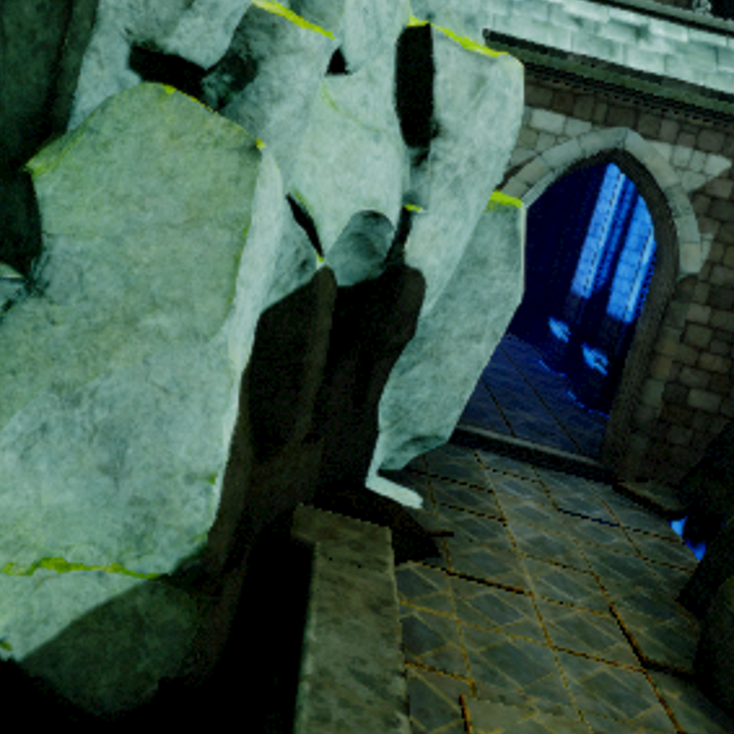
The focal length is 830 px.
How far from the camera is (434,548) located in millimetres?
9684

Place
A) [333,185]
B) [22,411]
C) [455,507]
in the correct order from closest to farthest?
[22,411] < [333,185] < [455,507]

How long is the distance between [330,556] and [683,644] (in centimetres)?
424

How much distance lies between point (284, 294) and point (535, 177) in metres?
6.92

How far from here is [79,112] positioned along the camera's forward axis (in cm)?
624

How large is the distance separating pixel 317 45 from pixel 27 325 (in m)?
3.20

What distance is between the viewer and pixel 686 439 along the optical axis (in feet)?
46.1

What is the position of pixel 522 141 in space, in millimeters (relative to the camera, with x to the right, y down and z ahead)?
(2412, -3576, 12778)

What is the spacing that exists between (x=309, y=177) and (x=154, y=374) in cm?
250

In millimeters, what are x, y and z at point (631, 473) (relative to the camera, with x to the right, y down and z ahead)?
(4210, 1598, 14094)

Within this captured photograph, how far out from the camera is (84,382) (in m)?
5.97

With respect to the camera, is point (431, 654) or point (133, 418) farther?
point (431, 654)

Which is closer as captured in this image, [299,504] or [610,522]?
[299,504]

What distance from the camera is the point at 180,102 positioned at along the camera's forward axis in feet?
20.8

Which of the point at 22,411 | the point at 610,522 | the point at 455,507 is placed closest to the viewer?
the point at 22,411

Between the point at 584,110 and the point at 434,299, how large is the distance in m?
5.03

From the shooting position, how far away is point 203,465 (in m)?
6.16

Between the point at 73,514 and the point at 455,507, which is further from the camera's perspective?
the point at 455,507

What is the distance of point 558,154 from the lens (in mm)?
12768

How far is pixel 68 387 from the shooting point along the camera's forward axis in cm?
596

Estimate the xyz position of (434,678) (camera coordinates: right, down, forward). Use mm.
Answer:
(532, 2539, 7498)

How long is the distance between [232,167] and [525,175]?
759 cm

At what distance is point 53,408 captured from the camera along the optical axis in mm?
5960
